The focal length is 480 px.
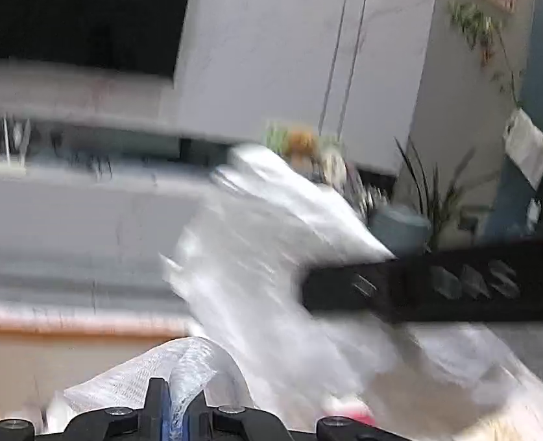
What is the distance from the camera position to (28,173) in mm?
1547

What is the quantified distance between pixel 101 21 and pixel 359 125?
3.924 ft

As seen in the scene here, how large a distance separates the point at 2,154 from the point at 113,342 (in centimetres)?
157.3

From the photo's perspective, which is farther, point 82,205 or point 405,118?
point 405,118

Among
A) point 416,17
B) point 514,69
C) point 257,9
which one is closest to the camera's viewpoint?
point 257,9

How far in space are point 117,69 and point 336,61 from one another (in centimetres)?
93.8

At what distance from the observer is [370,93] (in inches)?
84.80

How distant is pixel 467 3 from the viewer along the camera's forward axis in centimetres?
221.1

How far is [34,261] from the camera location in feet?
5.168

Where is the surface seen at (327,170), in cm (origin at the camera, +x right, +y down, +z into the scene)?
(24.6, -21.7, 208.6)

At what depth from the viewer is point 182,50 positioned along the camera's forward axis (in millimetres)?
1806

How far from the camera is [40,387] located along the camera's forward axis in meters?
0.339

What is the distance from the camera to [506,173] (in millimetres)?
2590

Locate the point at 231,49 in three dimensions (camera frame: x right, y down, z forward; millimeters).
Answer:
(-138, -690, 1875)

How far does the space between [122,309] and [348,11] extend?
1556mm

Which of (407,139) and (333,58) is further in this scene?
(407,139)

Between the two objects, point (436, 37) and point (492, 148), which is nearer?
point (436, 37)

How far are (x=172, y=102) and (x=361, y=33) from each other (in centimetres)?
90.2

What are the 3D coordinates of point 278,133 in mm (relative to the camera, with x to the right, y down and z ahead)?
(36, -367, 2034)

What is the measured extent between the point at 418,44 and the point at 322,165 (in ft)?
2.626

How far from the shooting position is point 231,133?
1989 mm

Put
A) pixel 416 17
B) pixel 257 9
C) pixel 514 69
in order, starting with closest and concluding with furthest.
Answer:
1. pixel 257 9
2. pixel 416 17
3. pixel 514 69

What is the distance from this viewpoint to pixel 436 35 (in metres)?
2.196
